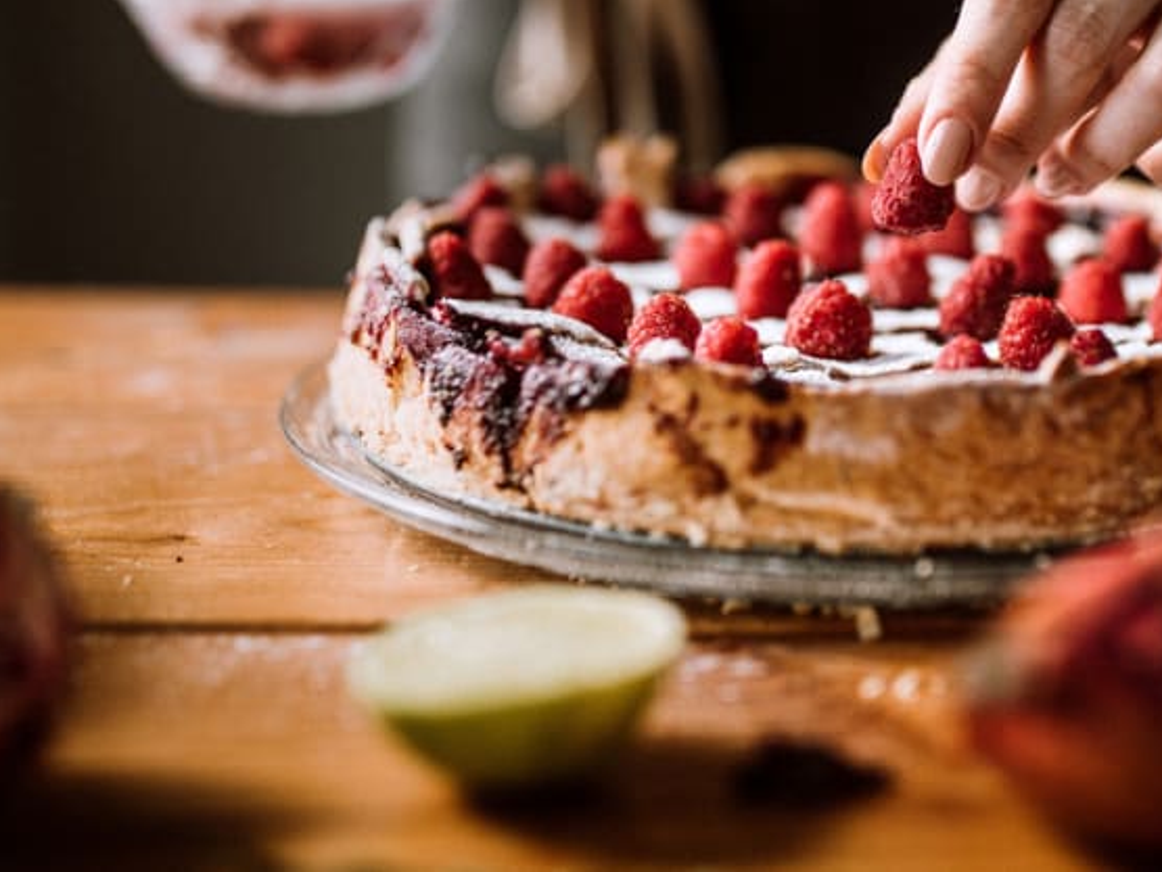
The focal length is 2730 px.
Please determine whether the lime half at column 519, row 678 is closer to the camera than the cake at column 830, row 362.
Yes.

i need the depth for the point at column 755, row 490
Approximately 65.3 centimeters.

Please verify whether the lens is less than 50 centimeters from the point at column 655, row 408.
No.

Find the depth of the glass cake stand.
Approximately 64.0 centimeters.

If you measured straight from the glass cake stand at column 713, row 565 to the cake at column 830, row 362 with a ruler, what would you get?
Approximately 8.8 centimeters.

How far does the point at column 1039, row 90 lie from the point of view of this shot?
Approximately 65.9 centimeters.

